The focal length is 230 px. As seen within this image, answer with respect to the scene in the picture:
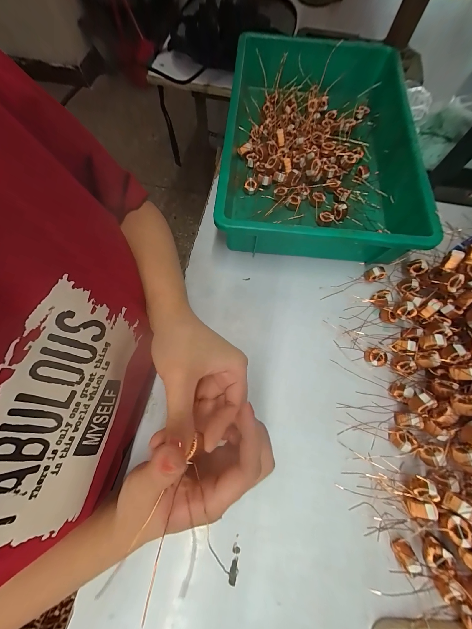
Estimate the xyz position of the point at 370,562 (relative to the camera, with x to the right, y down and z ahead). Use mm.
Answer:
(138, 254, 233)

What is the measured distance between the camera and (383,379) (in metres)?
0.295

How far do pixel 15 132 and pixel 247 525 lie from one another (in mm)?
397

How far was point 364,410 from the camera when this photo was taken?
28.4 cm

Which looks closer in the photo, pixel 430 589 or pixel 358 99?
pixel 430 589

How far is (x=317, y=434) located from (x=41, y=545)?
271 millimetres

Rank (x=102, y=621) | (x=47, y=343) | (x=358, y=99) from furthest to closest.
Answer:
(x=358, y=99) > (x=102, y=621) > (x=47, y=343)

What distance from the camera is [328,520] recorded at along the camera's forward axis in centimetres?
25.0

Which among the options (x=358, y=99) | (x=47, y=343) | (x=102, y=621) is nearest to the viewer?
(x=47, y=343)

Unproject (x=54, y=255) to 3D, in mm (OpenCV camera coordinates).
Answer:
(-122, -39, 152)

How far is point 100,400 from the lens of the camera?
182mm

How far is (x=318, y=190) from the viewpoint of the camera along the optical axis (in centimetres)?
37.4

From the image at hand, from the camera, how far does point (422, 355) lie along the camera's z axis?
27.8 cm

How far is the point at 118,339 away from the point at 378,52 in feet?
2.145

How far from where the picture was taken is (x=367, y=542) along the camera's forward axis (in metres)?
0.239

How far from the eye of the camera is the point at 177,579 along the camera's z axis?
22.8 cm

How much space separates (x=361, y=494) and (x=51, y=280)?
1.182 feet

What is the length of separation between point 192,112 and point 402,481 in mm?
882

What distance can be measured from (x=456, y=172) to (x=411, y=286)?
0.753 ft

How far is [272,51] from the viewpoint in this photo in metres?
0.415

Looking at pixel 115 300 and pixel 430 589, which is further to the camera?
pixel 430 589

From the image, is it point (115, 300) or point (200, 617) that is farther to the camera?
point (200, 617)

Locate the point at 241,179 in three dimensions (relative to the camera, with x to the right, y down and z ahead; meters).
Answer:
(0.009, -0.231, 0.388)
